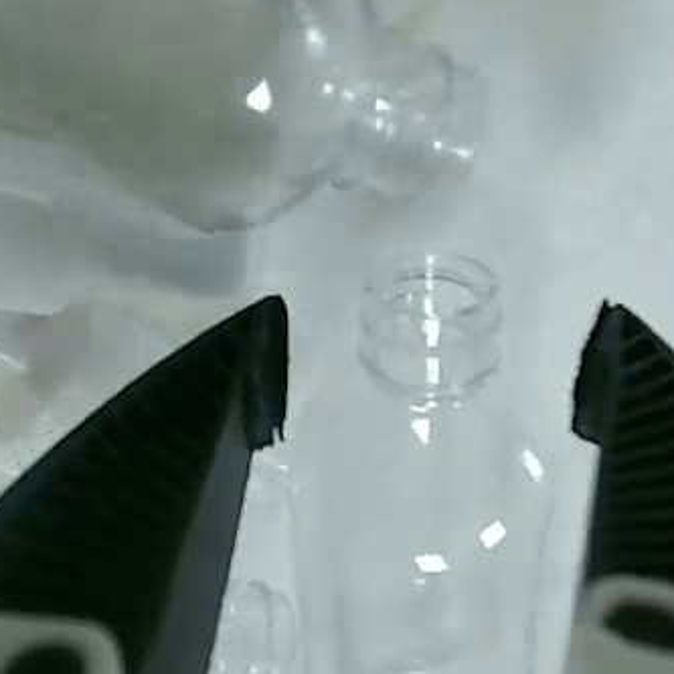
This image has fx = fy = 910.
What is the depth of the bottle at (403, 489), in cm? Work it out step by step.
Actual span ~ 5.0 cm
Edge pixels: (294, 489), (545, 489)
Apparent span = 545 - 294 = 251 px
Distance = focal length * actual span / apparent span = 910 * 5.0 / 251 = 18.1 cm
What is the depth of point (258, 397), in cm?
12.5
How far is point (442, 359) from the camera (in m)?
0.162
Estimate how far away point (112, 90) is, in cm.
13.5
